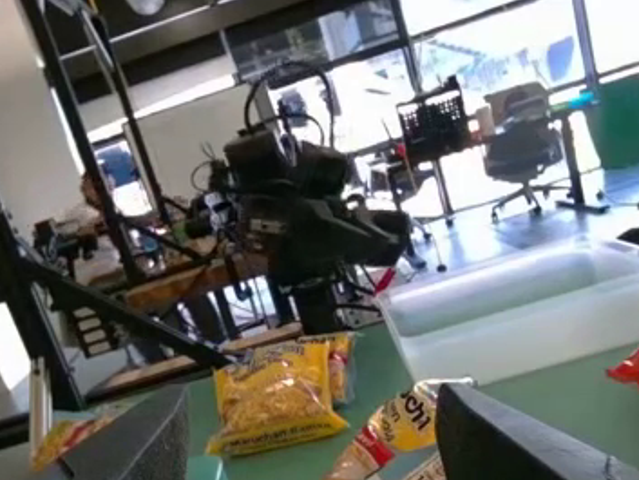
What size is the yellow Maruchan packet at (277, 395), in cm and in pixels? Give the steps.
Actual size ≈ 10.9 cm
Edge pixels: (218, 409), (328, 385)
Size in the image = √((328 - 218)² + (409 - 385)²) = 113 px
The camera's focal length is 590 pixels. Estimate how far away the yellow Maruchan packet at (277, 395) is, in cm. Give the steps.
Distance = focal length × actual size / size in the image = 590 × 10.9 / 113 = 56.9 cm
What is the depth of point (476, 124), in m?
3.85
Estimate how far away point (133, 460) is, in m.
0.07
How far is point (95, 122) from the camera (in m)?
3.01
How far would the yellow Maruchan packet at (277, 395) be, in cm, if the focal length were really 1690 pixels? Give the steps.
Distance = focal length × actual size / size in the image = 1690 × 10.9 / 113 = 163.0 cm
